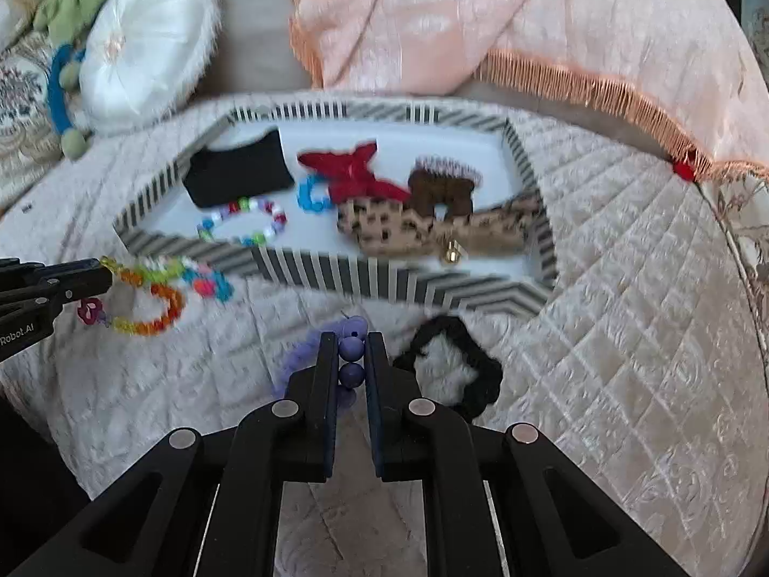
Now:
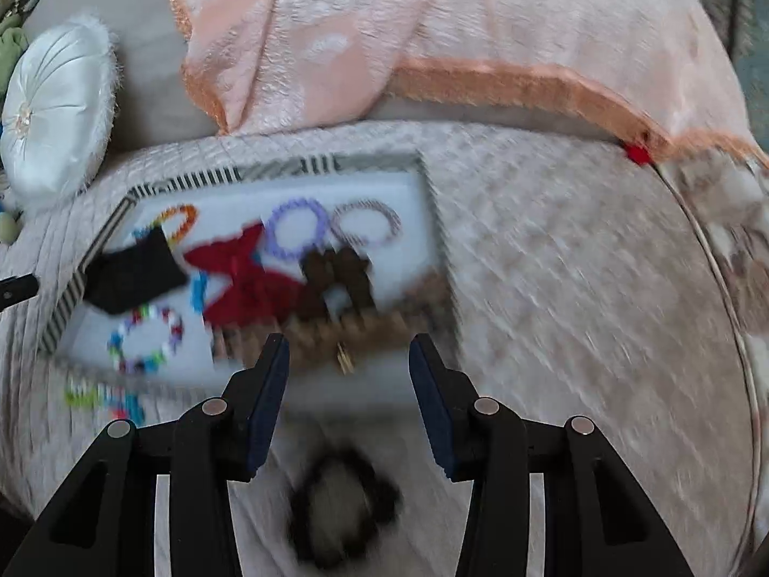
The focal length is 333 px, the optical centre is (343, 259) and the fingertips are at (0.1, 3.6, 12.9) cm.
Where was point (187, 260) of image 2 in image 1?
[301, 162]
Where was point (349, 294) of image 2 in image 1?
[450, 210]
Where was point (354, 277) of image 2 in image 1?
[459, 194]
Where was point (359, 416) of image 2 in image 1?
[460, 300]
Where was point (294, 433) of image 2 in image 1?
[398, 312]
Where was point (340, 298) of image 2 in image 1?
[443, 211]
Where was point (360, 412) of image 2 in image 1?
[460, 297]
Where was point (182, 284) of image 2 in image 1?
[286, 188]
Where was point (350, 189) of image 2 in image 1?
[446, 140]
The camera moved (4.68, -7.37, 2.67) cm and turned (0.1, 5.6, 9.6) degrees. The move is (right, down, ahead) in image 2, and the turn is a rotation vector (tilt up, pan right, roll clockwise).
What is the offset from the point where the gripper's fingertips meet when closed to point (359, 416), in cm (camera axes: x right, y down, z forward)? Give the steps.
In image 1: (460, 300)
Lens distortion: too large to triangulate
Estimated depth ≈ 16.2 cm
Right of the camera ≈ 0.9 cm
Down from the camera ≈ 8.3 cm
Offset = (right, down, depth) - fingertips = (0.9, 8.3, 16.2) - (0.1, 3.6, 12.9) = (0.8, 4.7, 3.3) cm
Between the fingers? no
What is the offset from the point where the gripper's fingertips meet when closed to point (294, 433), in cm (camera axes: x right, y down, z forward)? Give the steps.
In image 1: (398, 312)
Lens distortion: too large to triangulate
Estimated depth ≈ 17.3 cm
Right of the camera ≈ -2.8 cm
Down from the camera ≈ 10.1 cm
Offset = (right, down, depth) - fingertips = (-2.8, 10.1, 17.3) - (0.1, 3.6, 12.9) = (-2.9, 6.5, 4.4) cm
Between the fingers? no
